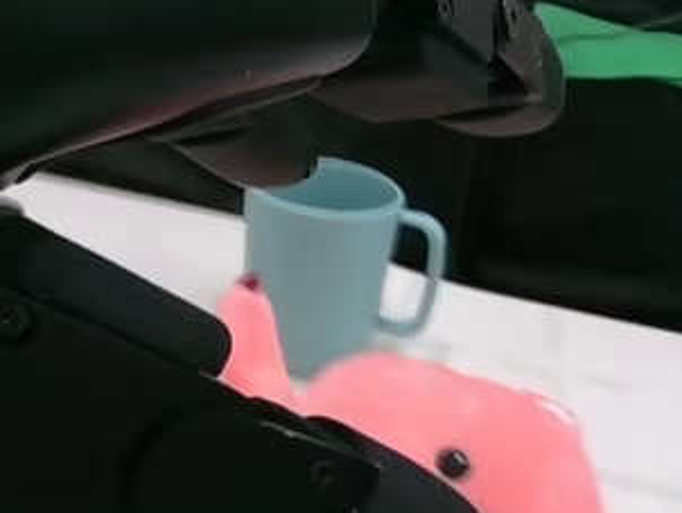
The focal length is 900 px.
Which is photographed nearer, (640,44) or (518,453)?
(518,453)

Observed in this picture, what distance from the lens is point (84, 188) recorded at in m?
0.637

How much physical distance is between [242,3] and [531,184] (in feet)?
2.653

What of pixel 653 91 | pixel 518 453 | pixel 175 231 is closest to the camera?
pixel 518 453

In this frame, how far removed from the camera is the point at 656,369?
52.7cm

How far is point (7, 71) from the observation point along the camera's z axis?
0.210 ft

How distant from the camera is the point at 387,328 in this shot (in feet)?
1.675

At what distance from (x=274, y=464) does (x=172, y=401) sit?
15 mm

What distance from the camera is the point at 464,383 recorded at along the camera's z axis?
0.278 metres

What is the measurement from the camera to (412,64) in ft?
0.409

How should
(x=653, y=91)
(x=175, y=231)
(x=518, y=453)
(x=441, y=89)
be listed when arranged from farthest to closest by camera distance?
(x=653, y=91) → (x=175, y=231) → (x=518, y=453) → (x=441, y=89)

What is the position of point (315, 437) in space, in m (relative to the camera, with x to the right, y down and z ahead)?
(-0.003, 0.022, 0.110)

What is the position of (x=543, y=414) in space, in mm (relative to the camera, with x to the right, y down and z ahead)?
(65, 51, 285)

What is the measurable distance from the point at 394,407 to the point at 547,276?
25.68 inches

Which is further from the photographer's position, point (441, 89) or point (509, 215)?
point (509, 215)

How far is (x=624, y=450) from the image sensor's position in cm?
44.7

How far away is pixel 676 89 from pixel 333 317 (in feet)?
1.664

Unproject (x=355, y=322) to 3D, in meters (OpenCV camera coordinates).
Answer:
(0.008, 0.033, 0.453)

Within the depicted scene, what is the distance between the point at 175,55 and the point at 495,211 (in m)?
0.821

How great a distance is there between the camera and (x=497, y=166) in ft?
2.820

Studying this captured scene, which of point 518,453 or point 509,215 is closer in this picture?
point 518,453

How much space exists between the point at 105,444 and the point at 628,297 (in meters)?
0.842

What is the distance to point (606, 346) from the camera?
21.43 inches
